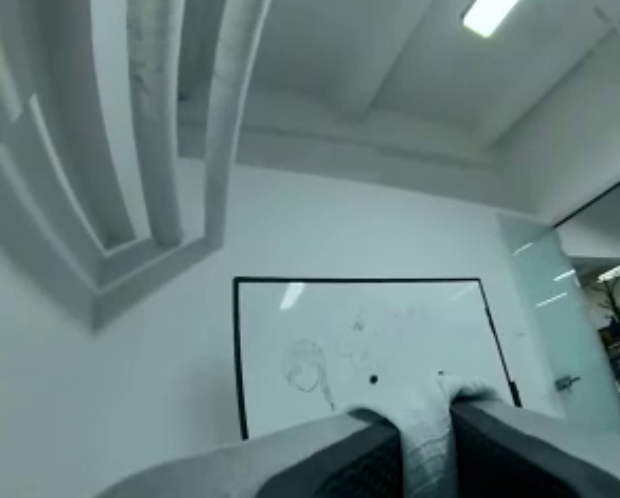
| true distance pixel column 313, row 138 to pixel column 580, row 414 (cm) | 266 |
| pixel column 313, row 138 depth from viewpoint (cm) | 215 |
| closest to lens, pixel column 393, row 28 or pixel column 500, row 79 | pixel column 393, row 28 |
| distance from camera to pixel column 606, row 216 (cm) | 242 |
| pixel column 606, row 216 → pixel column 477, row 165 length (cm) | 167 |
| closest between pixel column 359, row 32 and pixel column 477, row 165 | pixel column 359, row 32 |
